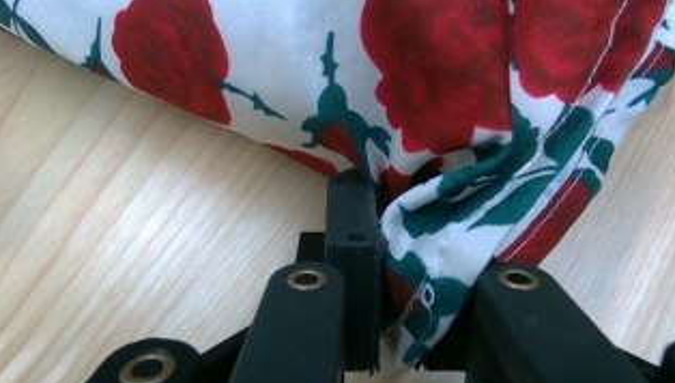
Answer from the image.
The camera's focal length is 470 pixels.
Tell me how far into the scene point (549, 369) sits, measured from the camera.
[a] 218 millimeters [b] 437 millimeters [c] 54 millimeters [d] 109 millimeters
[c]
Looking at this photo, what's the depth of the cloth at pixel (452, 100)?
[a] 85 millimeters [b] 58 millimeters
[a]
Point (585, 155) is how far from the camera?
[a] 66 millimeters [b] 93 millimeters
[b]
